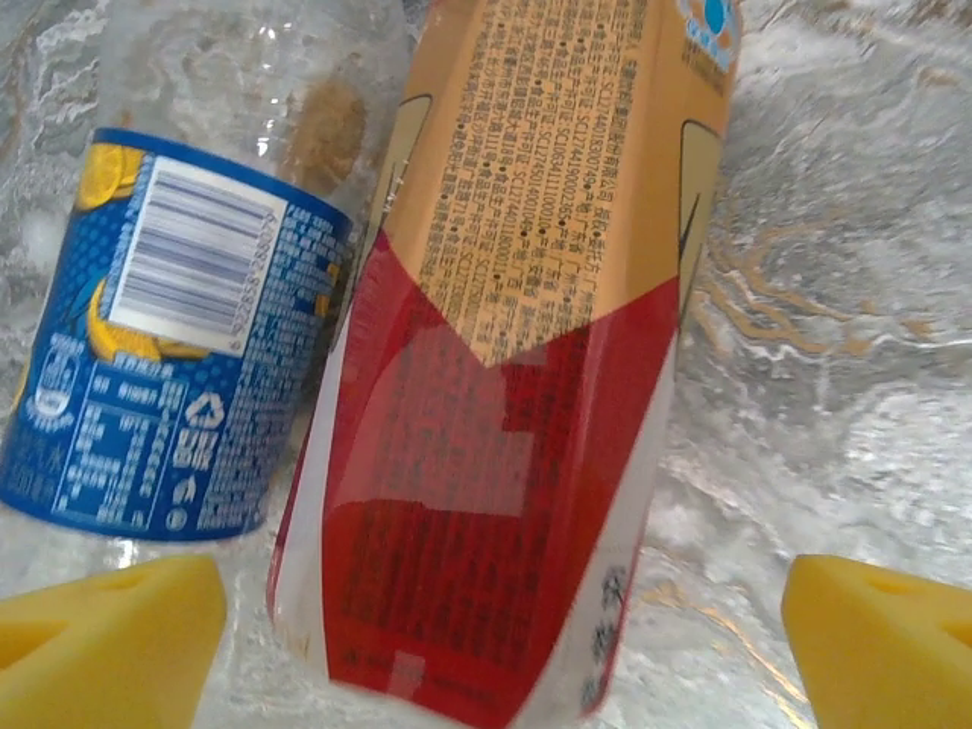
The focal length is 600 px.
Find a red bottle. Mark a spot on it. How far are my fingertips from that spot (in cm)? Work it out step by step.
Where the fingertips would meet: pixel (501, 589), depth: about 9.3 cm
Red bottle: pixel (486, 456), depth: about 9.4 cm
Ahead = object depth - fingertip depth = 9.4 - 9.3 = 0.1 cm
Right of the fingertips: about -0.2 cm
Down from the fingertips: about -2.1 cm
Straight-line distance = sqrt(ahead^2 + right^2 + down^2) = sqrt(0.1^2 + (-0.2)^2 + (-2.1)^2) = 2.1 cm
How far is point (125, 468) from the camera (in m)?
0.113
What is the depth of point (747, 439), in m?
0.150
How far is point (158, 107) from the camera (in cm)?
18.0
